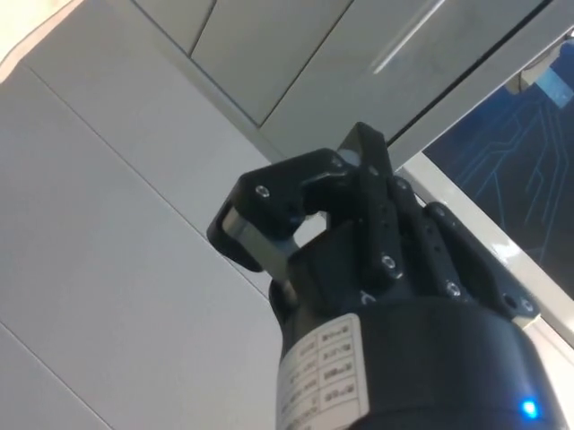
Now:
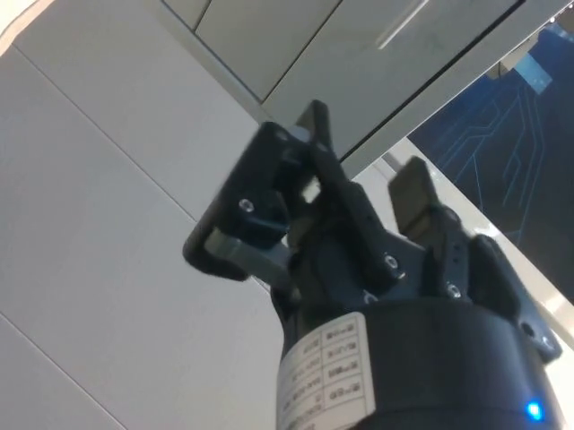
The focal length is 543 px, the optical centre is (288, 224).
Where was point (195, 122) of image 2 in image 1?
[207, 142]
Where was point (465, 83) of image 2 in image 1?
[468, 107]
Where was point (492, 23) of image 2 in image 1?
[495, 44]
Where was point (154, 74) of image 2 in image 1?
[167, 95]
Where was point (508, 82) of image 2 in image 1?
[530, 97]
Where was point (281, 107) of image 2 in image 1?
[278, 132]
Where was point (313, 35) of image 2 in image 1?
[309, 57]
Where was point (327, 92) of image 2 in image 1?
[325, 116]
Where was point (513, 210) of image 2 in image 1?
[536, 227]
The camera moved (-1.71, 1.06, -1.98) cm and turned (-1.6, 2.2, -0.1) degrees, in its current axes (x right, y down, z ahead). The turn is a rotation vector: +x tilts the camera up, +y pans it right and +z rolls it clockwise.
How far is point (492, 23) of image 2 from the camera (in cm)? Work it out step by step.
Match in image 1: (495, 44)
Lens distortion: small
Corrected for the turn = (495, 44) rotated by (1.6, -2.2, 0.1) degrees = (474, 30)
Parallax in x = 474 − 492 = -18 px
Pixels from centre = 474 − 288 = 186 px
Depth = (focal length × move right − pixels from centre × move ahead) ÷ parallax = (543 × (-1.71) − 186 × (-1.98)) ÷ (-18) = (-928.53 − (-368.28)) ÷ (-18) = -560.25 ÷ (-18) = 31.1 cm
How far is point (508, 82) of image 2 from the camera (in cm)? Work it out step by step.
Match in image 1: (530, 97)
Lens distortion: small
Corrected for the turn = (530, 97) rotated by (1.6, -2.2, 0.1) degrees = (507, 83)
Parallax in x = 507 − 508 = -1 px, too small to triangulate
Depth by eye ≈ 253.0 cm
